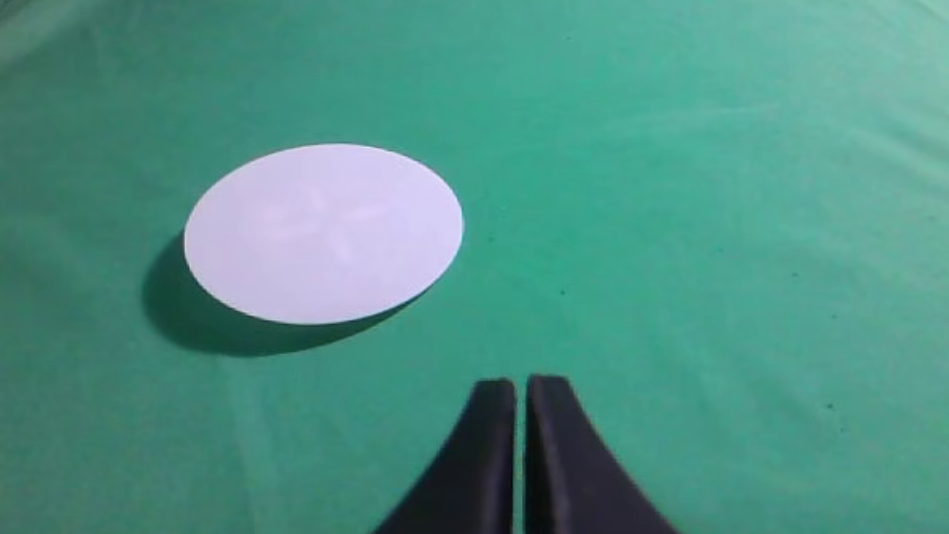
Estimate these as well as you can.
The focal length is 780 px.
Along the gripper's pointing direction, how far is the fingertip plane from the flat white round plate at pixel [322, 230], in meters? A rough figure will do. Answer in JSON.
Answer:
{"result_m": 0.22}
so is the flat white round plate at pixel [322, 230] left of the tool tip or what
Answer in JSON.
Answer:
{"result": true}
